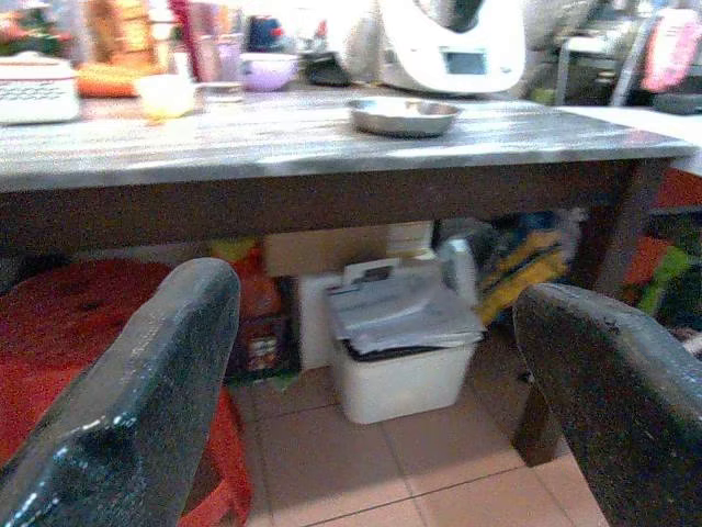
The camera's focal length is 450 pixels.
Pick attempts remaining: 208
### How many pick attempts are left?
208 pick attempts

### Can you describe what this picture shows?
A gripper's two dark fingers face a cluttered table with a shallow metal dish and a white appliance on top, and a white bin, boxes and red plastic items on the tiled floor below.

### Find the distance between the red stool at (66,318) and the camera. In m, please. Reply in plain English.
Estimated at 0.626 m.

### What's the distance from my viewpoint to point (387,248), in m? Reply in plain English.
1.156 m or so.

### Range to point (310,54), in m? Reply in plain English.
Somewhere near 0.999 m.

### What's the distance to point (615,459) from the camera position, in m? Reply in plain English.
About 0.069 m from the camera.

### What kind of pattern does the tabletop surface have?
Grey and white streaks

